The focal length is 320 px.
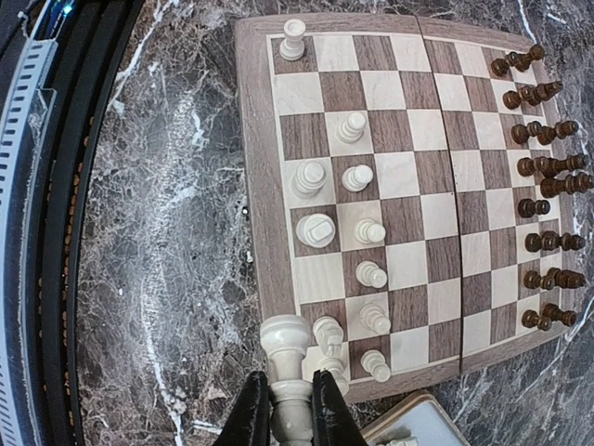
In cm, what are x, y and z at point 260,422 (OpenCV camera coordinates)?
(-0.7, 4.7, 6.5)

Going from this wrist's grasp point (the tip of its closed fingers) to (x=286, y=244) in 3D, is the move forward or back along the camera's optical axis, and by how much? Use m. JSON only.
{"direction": "forward", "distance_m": 0.106}

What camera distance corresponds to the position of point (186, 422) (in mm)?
220

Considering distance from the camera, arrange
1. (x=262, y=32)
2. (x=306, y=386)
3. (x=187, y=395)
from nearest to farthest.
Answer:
(x=306, y=386), (x=262, y=32), (x=187, y=395)

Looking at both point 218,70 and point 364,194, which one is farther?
point 218,70

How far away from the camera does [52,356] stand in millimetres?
213

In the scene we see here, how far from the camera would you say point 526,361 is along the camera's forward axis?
0.776ft

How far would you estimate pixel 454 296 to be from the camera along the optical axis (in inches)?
8.06

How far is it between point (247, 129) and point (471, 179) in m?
0.164

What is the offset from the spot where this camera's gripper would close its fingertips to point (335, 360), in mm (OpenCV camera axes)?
(31, 40, 105)

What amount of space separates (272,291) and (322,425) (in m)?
0.137

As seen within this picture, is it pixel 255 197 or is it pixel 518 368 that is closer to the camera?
pixel 255 197

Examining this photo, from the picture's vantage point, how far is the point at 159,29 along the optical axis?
21.9 cm

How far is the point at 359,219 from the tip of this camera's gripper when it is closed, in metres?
0.128

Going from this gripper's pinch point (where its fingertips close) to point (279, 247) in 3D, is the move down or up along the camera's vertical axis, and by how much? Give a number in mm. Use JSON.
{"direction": "up", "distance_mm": 37}

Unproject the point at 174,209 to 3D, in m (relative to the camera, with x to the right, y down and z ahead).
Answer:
(-0.083, -0.010, 0.220)

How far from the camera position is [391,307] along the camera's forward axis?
0.665ft

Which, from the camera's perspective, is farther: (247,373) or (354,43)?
(247,373)

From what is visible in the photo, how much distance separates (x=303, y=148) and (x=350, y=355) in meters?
0.141

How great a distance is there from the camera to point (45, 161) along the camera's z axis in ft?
0.696

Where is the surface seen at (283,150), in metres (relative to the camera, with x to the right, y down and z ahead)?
(-0.003, -0.047, 0.200)

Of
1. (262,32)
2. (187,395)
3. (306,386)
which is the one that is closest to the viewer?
(306,386)

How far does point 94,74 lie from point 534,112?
0.382m

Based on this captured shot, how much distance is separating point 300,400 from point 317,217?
4.99 inches

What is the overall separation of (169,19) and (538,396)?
0.523 meters

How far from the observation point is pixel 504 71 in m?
0.201

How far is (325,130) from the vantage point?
7.90 inches
